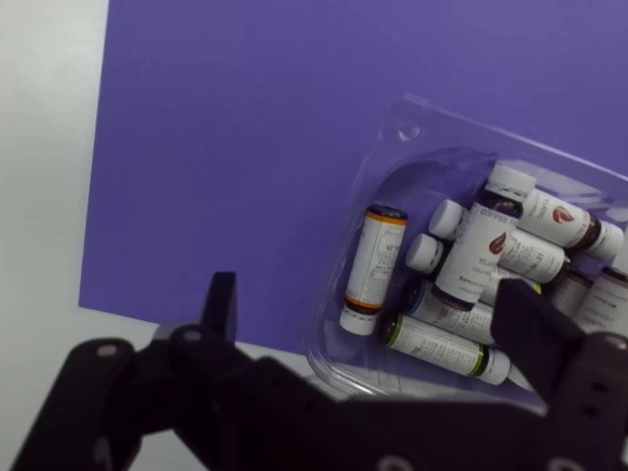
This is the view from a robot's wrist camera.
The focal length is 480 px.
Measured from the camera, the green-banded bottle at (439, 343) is 29.4 centimetres away.
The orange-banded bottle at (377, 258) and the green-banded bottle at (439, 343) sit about 6.6 centimetres from each other.
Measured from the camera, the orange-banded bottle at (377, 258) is 28.2 centimetres away.
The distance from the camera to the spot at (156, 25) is 27.7 centimetres.
